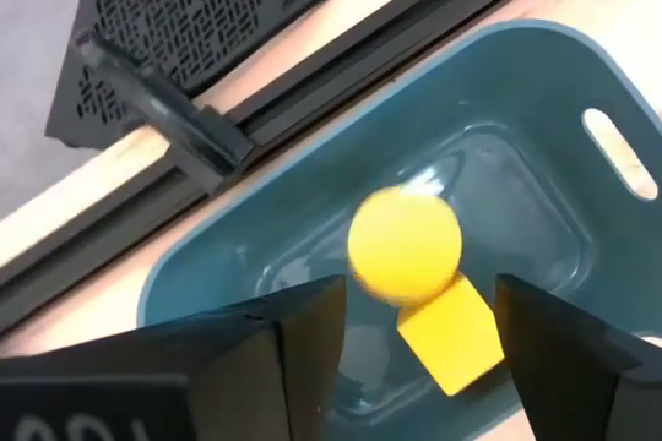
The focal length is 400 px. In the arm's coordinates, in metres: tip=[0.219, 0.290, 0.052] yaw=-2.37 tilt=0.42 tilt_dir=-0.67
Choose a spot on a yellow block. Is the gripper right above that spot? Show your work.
Yellow block: pixel (446, 328)
Where the gripper would land: (420, 293)
Error right in the picture ≈ 0.009 m
Error up in the picture ≈ -0.015 m
Picture right, in the arm's axes = (cos(yaw), sin(yaw)) = (cos(-2.37), sin(-2.37)) = (-0.717, -0.697)
Picture up, in the arm's axes = (-sin(yaw), cos(yaw)) = (0.697, -0.717)
Move = error right × picture right + error up × picture up = 0.009 × (-0.717, -0.697) + (-0.015) × (0.697, -0.717) = (-0.017, 0.004) m
New position = tip + move = (0.219, 0.290) + (-0.017, 0.004) = (0.202, 0.294) m
Distance to move = √((-0.017)² + 0.004²) = 0.017 m
Lined up (within 0.02 m)? 0.017 < 0.02, so yes
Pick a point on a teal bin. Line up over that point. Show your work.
Teal bin: pixel (471, 135)
Where the gripper would land: (420, 293)
Error right in the picture ≈ 0.023 m
Error up in the picture ≈ 0.059 m
Picture right, in the arm's axes = (cos(yaw), sin(yaw)) = (cos(-2.37), sin(-2.37)) = (-0.717, -0.697)
Picture up, in the arm's axes = (-sin(yaw), cos(yaw)) = (0.697, -0.717)
Move = error right × picture right + error up × picture up = 0.023 × (-0.717, -0.697) + 0.059 × (0.697, -0.717) = (0.025, -0.058) m
New position = tip + move = (0.219, 0.290) + (0.025, -0.058) = (0.244, 0.232) m
Distance to move = √(0.025² + (-0.058)²) = 0.063 m
Already lined up (within 0.02 m)? 0.063 ≥ 0.02, so no
